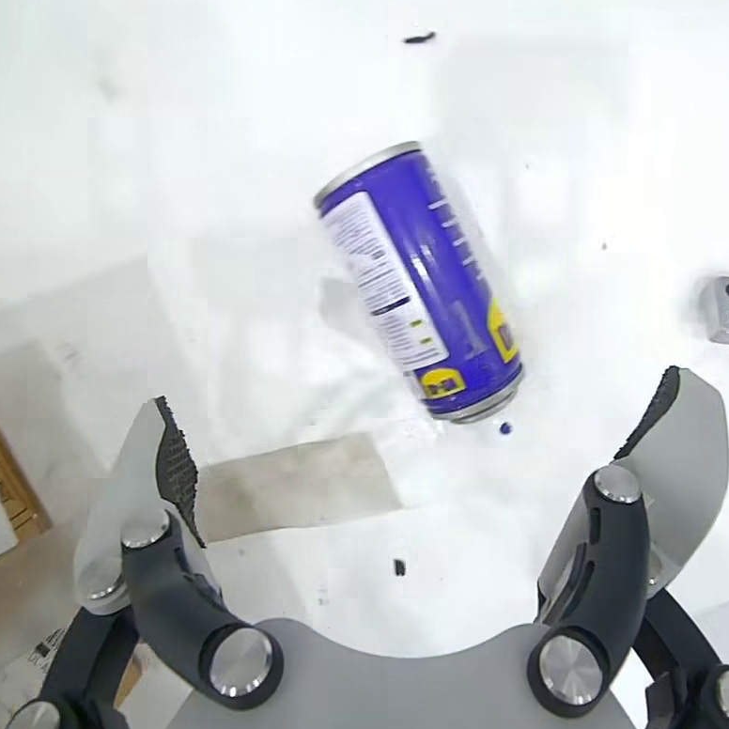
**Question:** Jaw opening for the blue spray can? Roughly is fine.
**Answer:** 4 centimeters

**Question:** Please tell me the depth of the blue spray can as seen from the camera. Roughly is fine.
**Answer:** 14 centimeters

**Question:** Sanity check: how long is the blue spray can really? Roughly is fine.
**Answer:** 10 centimeters

